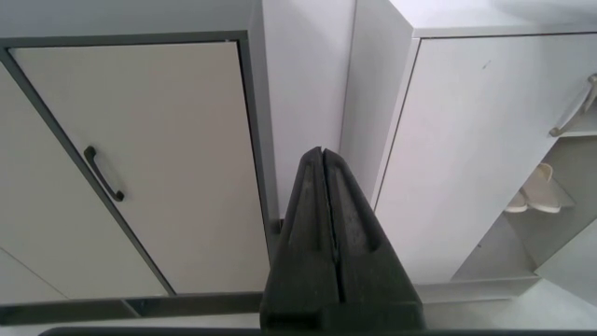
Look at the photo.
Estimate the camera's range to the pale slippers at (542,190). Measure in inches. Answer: Approx. 27.1 in
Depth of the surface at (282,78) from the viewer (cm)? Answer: Approx. 67.0 cm
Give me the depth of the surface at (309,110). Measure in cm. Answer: Approx. 73.1 cm
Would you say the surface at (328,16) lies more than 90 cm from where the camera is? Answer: No
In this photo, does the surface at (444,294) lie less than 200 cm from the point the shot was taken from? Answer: Yes
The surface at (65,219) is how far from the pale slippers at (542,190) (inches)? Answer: Approx. 38.4 in
